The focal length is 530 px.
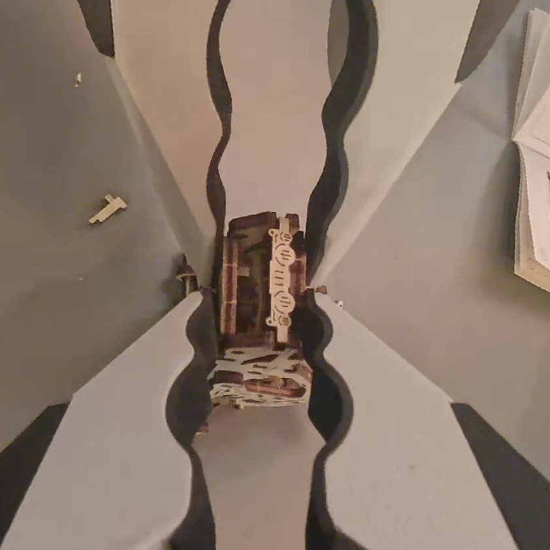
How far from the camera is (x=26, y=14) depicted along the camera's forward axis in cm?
23.0

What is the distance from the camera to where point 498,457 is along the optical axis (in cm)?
8.0

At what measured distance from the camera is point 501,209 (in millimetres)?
308

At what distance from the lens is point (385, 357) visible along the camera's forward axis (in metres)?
0.105

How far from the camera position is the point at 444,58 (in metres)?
0.114

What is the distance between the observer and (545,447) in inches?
11.09

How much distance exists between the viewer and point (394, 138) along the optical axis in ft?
0.404

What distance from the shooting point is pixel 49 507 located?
0.225ft
